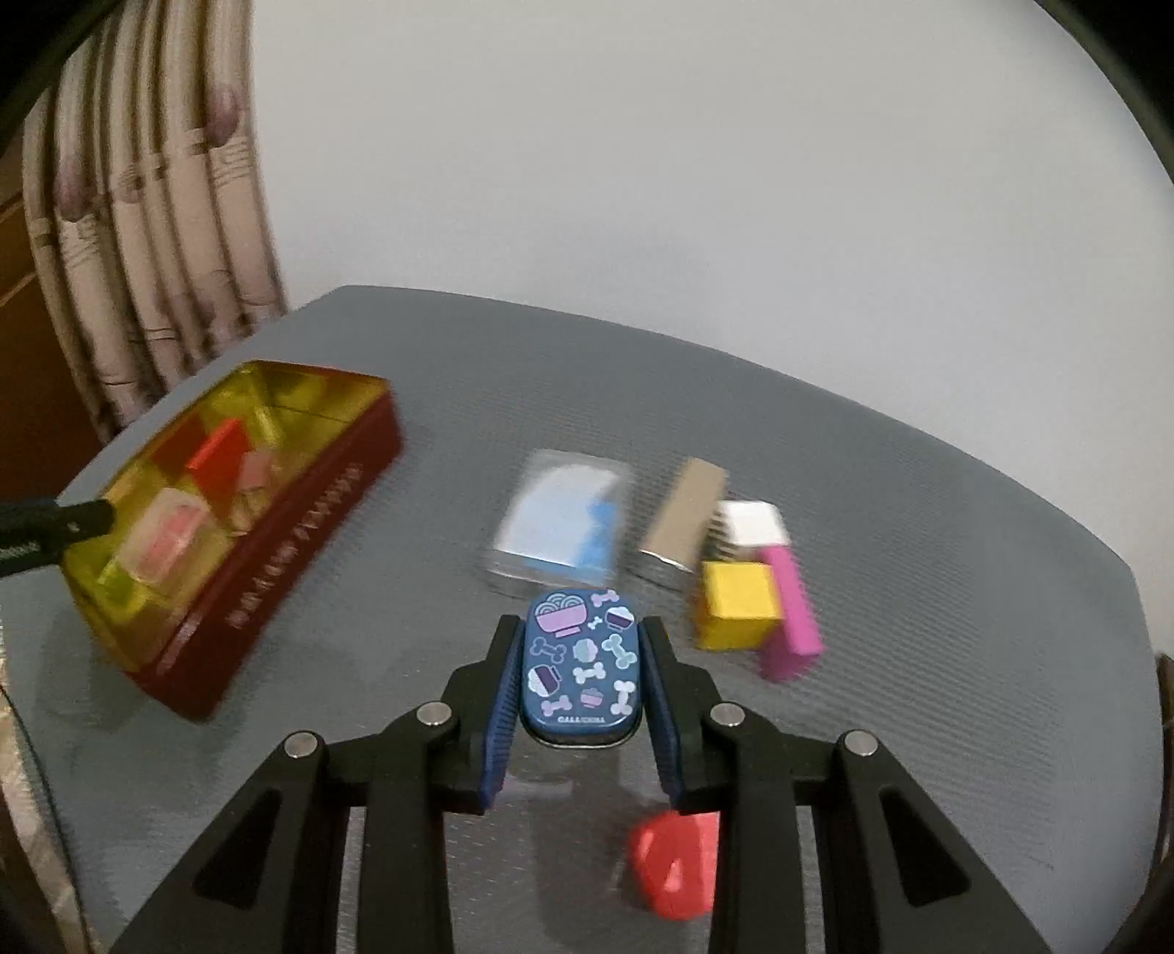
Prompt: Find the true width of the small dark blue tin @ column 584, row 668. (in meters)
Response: That'd be about 0.026 m.

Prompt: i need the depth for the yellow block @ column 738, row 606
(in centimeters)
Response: 18.2 cm or so.

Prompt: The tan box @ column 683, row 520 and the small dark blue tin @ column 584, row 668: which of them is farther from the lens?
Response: The tan box lies farther out.

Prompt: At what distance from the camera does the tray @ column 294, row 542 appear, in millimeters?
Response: Estimated at 208 mm.

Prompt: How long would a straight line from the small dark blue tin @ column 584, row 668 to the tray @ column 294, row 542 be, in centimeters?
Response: ~19.4 cm

